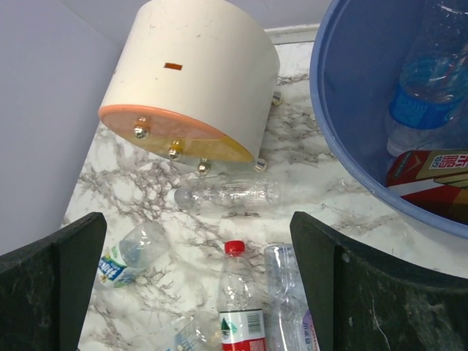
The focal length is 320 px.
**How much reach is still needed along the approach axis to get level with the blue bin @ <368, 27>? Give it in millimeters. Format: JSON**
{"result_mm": 176}

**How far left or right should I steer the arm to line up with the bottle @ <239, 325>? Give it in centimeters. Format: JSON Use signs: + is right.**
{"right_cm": 4.6}

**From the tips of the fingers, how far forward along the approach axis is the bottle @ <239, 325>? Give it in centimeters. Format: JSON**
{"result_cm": 3.7}

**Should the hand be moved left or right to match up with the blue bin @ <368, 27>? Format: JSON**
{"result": "right"}

